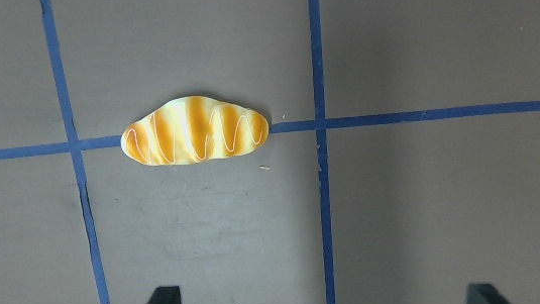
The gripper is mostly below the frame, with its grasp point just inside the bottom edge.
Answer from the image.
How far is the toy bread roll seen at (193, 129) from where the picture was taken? ~16.7 inches
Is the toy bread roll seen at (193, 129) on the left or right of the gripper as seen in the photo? left
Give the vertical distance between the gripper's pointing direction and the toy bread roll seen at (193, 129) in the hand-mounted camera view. up 1.1 inches
